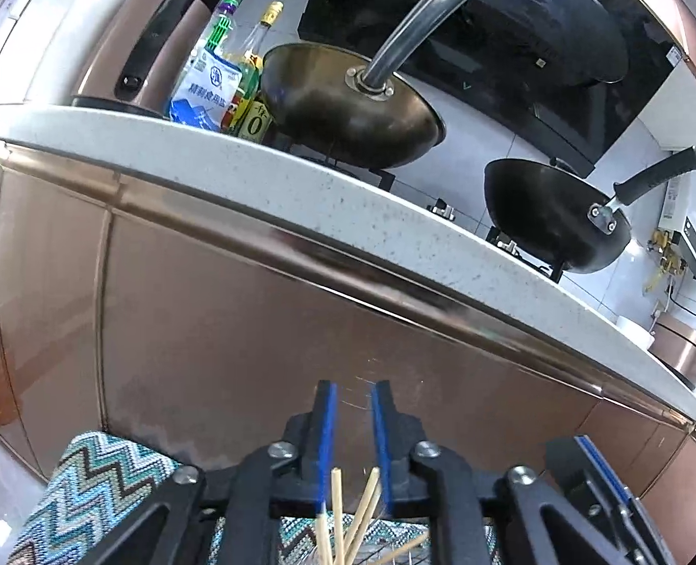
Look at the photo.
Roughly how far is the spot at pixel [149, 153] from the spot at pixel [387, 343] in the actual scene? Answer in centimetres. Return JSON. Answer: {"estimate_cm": 24.7}
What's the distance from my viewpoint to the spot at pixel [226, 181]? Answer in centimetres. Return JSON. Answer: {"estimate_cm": 20.4}
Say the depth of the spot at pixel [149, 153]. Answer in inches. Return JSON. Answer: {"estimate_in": 7.7}
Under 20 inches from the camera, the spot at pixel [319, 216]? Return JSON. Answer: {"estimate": true}
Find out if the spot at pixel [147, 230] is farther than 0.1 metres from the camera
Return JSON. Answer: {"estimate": true}
